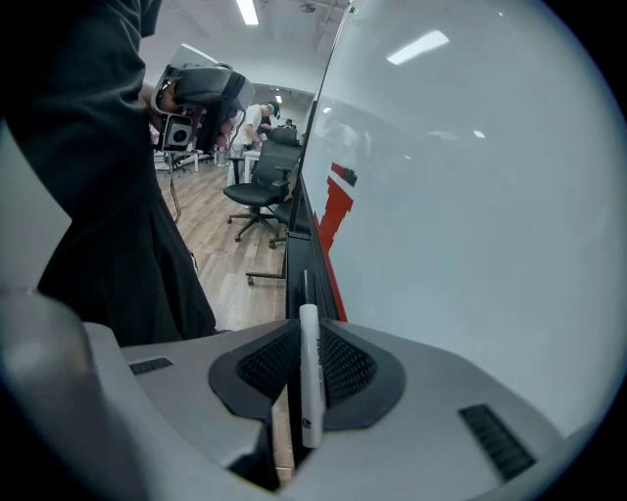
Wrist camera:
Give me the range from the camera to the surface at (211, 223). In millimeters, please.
1420
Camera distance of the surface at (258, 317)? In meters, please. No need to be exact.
0.88
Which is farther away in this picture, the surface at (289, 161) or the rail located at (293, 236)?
surface at (289, 161)
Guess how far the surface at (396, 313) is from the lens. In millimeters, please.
71
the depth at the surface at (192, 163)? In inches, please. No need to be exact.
113
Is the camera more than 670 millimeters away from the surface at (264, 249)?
yes
